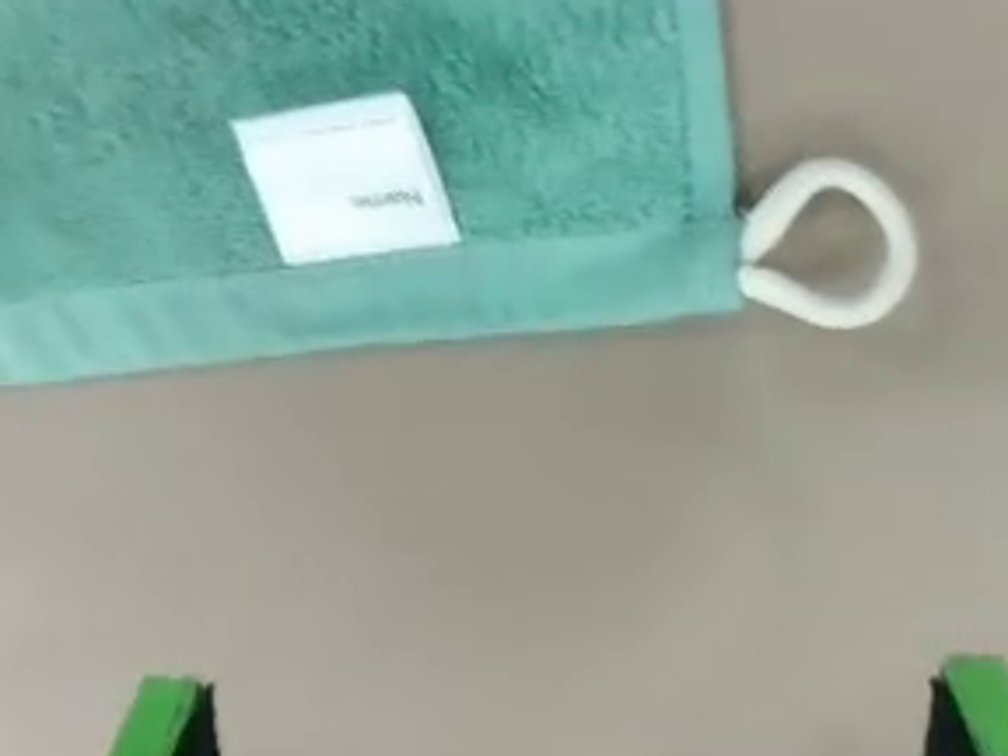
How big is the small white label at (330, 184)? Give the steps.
Physical span ~ 3.3 cm
Edges: (261, 197), (437, 165)
Span in pixels = sqrt((437 - 261)**2 + (197 - 165)**2) = 179 px
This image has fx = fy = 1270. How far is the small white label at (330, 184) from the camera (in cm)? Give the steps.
Depth = focal length * physical span / span in pixels = 1270 * 3.3 / 179 = 23.4 cm
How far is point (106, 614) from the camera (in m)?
0.260
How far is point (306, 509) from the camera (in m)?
0.246
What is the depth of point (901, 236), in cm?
21.3
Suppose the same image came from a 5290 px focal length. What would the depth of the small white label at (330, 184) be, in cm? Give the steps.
Depth = focal length * physical span / span in pixels = 5290 * 3.3 / 179 = 97.5 cm
